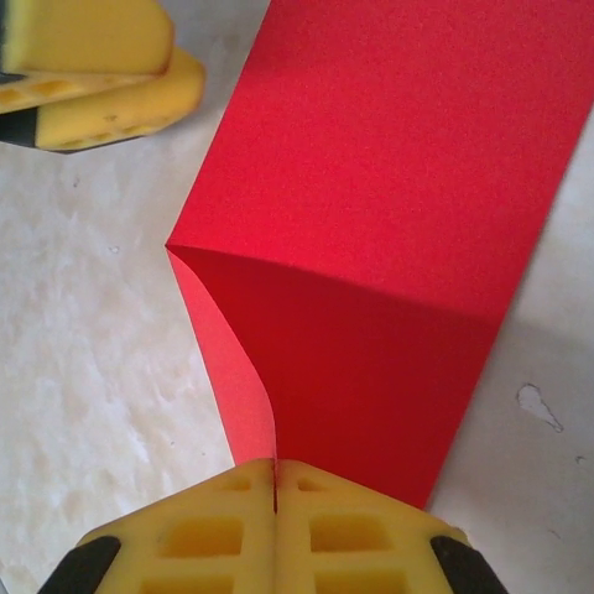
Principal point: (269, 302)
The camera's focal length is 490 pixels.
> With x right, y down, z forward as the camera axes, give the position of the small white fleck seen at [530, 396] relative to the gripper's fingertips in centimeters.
(6.0, -1.3, 2.0)
